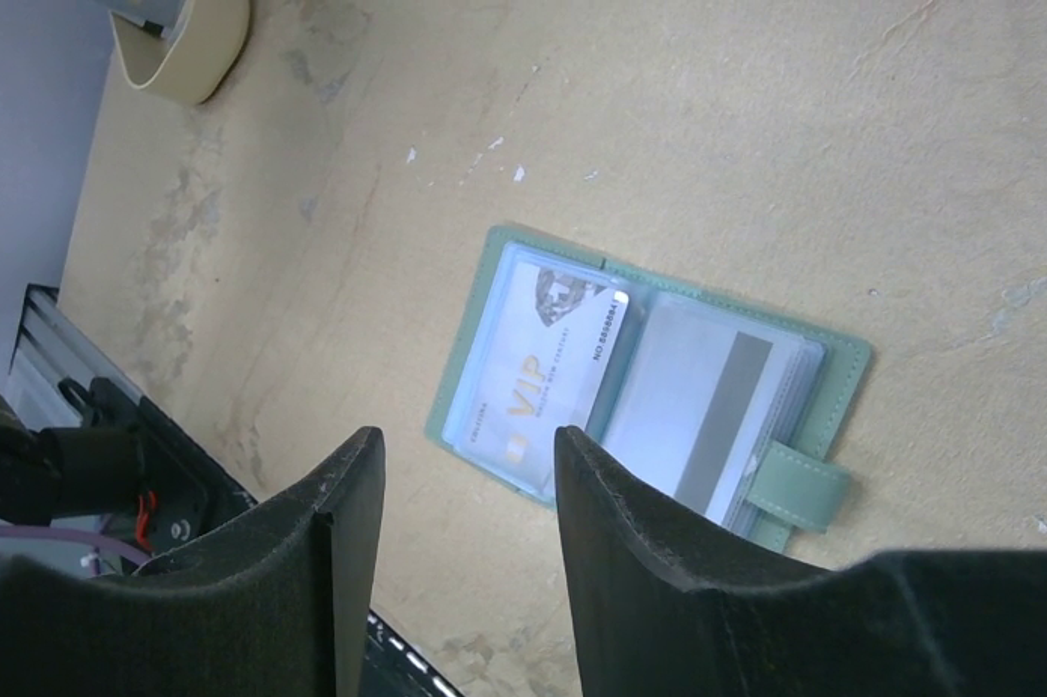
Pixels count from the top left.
Prompt: What does the whitish credit card located at (562, 312) measure lengthwise?
a) 17 cm b) 4 cm c) 33 cm d) 9 cm
Response: d) 9 cm

Prompt: Measure how far the whitish credit card located at (562, 312) and the card holder located at (797, 485) are from each other.
a) 21 cm b) 11 cm c) 41 cm d) 5 cm
Response: b) 11 cm

Prompt: What's the camera depth reading for the whitish credit card located at (562, 312)?
a) 26 cm b) 12 cm
Response: a) 26 cm

